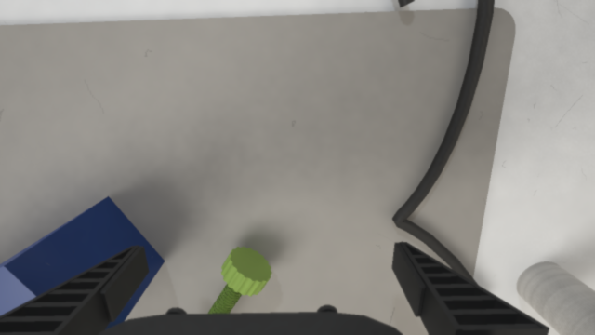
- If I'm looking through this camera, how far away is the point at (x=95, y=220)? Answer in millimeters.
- Estimated at 135 millimeters.
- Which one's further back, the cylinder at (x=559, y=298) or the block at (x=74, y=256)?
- The cylinder is more distant.
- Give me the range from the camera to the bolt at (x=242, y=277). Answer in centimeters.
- About 13.8 centimeters from the camera.
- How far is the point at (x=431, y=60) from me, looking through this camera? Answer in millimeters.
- I'd estimate 133 millimeters.
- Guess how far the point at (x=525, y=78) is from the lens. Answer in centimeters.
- Its depth is about 13.9 centimeters.
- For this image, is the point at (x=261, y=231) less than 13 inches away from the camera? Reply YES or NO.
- YES
